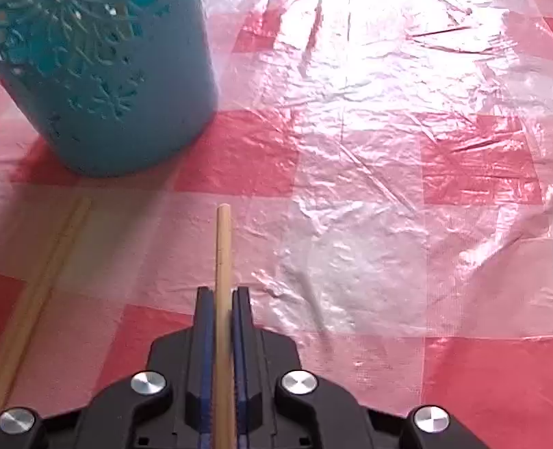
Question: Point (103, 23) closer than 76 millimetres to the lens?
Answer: no

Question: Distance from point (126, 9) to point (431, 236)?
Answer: They're about 145 millimetres apart.

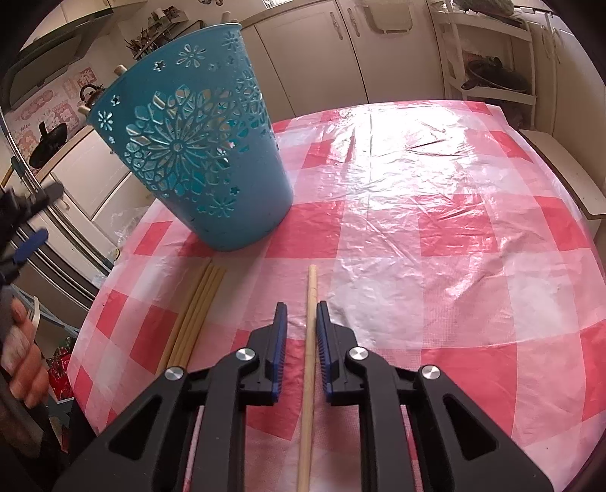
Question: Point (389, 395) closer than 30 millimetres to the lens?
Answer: no

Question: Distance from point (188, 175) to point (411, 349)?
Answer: They're about 162 millimetres apart.

